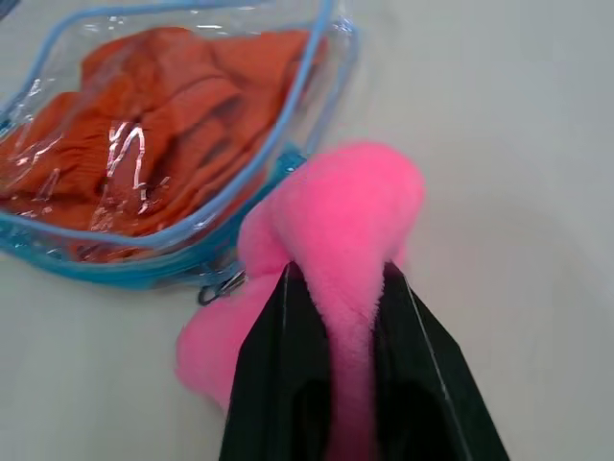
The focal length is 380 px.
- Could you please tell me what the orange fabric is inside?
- A clear pouch with blue trim
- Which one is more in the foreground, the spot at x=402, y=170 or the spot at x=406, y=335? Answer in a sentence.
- In the depth comparison of the spot at x=402, y=170 and the spot at x=406, y=335, the closer one is the spot at x=406, y=335.
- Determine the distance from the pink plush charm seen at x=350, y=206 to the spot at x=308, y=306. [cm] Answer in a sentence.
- The direct distance between the pink plush charm seen at x=350, y=206 and the spot at x=308, y=306 works out to 2.3 centimetres.
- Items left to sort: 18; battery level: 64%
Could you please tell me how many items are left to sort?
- 18 items
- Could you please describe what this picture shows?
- A dark gripper holds a fuzzy bright pink plush item over a pale surface, beside a clear pouch with blue edging that contains orange fabric.
